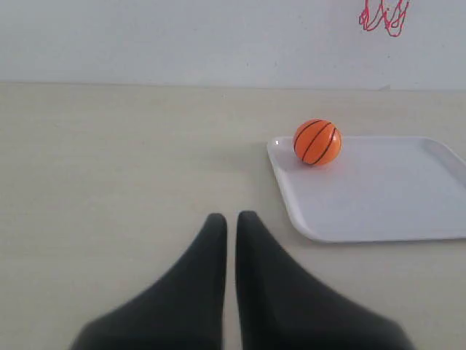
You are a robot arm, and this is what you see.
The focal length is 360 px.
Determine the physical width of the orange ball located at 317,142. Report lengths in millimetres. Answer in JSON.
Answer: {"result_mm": 57}
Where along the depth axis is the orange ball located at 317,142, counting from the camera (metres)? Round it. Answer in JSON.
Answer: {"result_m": 0.43}
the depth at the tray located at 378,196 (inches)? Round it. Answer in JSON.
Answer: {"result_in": 17}
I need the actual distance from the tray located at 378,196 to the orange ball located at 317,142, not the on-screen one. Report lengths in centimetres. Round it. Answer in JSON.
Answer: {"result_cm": 9}
